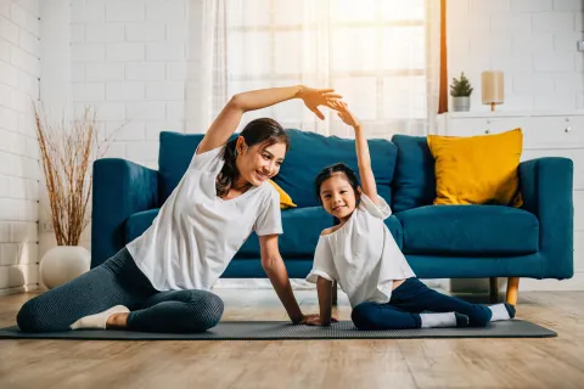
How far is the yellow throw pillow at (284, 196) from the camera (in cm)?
369.6
